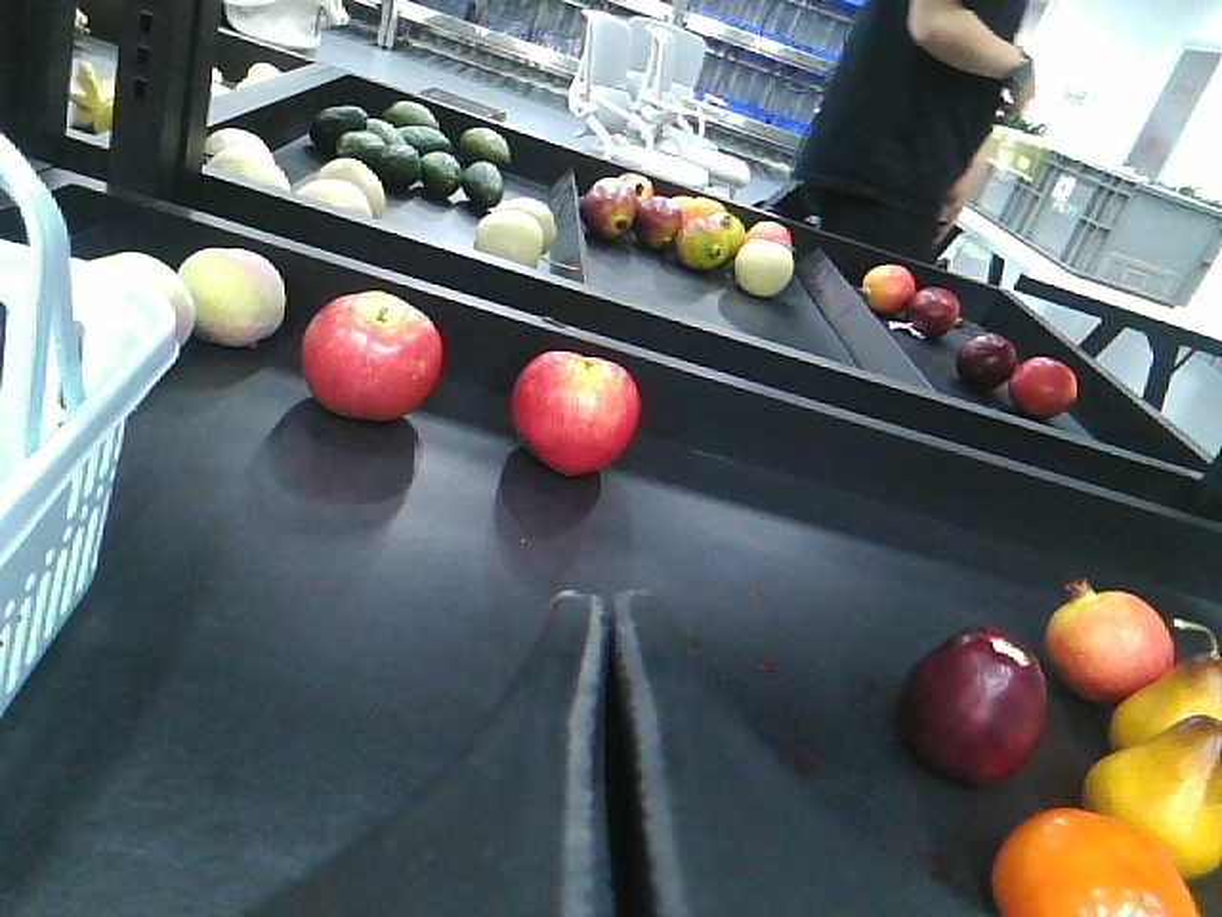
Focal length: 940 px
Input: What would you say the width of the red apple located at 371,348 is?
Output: Roughly 0.099 meters
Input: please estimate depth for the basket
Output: Roughly 0.307 meters
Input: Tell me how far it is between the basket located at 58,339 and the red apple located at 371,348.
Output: Roughly 0.355 meters
